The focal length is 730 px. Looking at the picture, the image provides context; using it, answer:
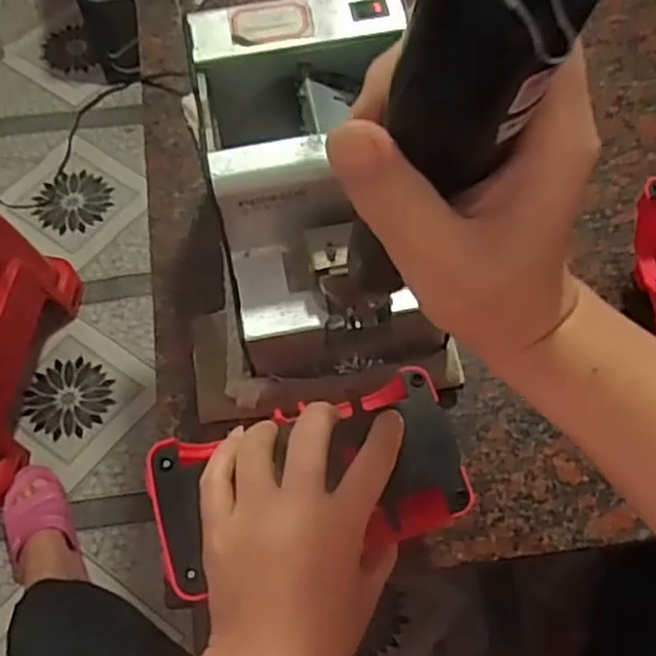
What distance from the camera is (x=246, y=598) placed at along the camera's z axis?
0.33m

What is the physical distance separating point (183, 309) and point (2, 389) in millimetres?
675

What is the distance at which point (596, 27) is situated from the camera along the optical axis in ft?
1.95

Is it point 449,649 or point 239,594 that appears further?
point 449,649

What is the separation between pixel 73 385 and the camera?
1.22 metres

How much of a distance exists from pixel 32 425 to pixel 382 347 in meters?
0.91

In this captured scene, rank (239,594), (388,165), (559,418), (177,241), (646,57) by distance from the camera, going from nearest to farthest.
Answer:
(388,165) → (559,418) → (239,594) → (177,241) → (646,57)

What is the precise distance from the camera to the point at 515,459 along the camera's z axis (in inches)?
17.95

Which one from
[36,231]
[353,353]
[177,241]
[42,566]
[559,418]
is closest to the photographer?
[559,418]

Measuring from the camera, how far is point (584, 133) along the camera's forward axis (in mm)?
212

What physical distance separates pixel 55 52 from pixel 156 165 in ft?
3.97

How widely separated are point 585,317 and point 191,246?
1.099 feet

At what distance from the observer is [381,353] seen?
459 millimetres

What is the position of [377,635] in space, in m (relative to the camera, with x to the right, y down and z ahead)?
(0.069, 0.430, 1.029)

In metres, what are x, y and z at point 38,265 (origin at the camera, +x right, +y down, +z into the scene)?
(-0.461, -0.099, 1.165)

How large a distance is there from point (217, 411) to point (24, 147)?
118.8cm

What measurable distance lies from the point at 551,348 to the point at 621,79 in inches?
16.01

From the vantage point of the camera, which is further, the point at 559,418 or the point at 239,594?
the point at 239,594

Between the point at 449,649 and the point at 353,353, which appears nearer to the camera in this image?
the point at 353,353

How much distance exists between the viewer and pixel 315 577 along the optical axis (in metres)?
0.33

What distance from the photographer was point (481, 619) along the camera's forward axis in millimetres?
1060

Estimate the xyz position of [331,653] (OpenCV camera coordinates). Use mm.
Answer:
(2, 149, 335)

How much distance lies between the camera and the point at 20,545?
1075 millimetres
